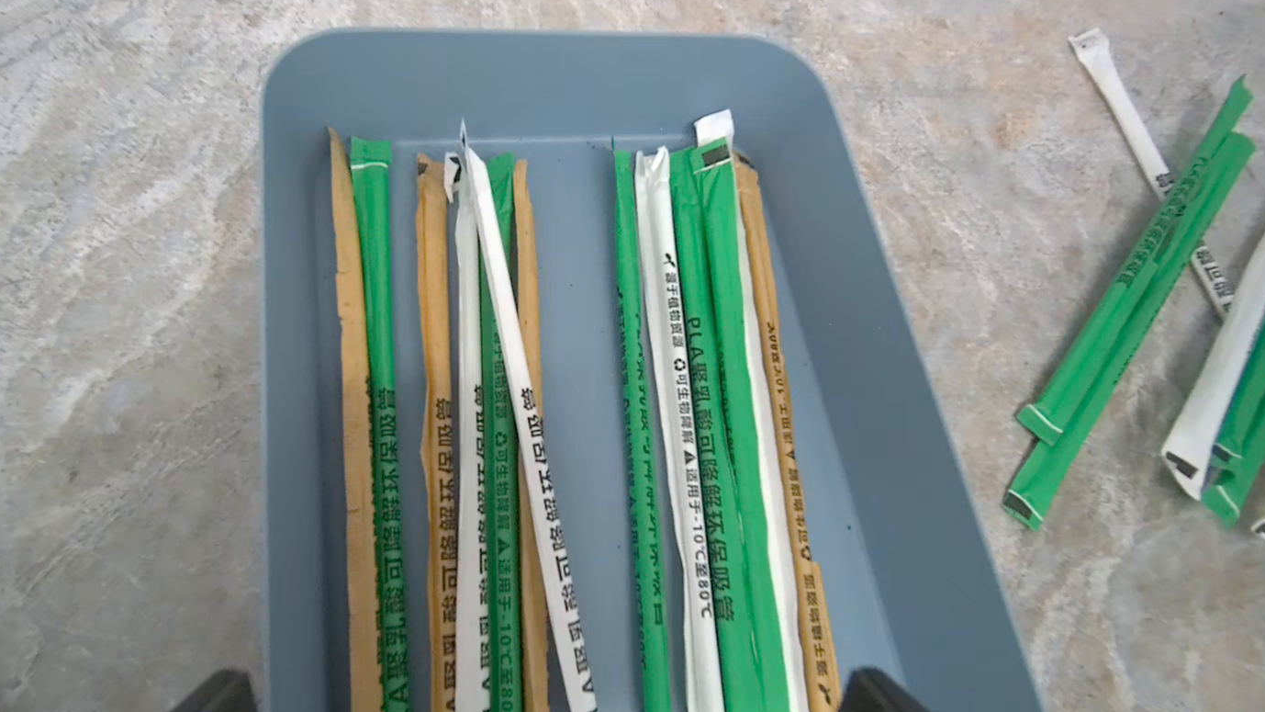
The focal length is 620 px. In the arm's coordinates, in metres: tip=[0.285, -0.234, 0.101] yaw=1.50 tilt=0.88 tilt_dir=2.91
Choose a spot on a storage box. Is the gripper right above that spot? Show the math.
Storage box: at (541, 76)
Going straight down, the gripper lands at: (502, 659)
Gap right in the picture ≈ 0.005 m
Gap up in the picture ≈ 0.167 m
Picture right, in the arm's axes = (cos(yaw), sin(yaw)) = (cos(1.50), sin(1.50)) = (0.071, 0.997)
Picture up, in the arm's axes = (-sin(yaw), cos(yaw)) = (-0.997, 0.071)
Move = gap right × picture right + gap up × picture up = 0.005 × (0.071, 0.997) + 0.167 × (-0.997, 0.071) = (-0.166, 0.017) m
Goal = tip + move = (0.285, -0.234) + (-0.166, 0.017) = (0.119, -0.217) m
Distance to move = √((-0.166)² + 0.017²) = 0.167 m
Lined up (within 0.02 m)? 0.167 ≥ 0.02, so no
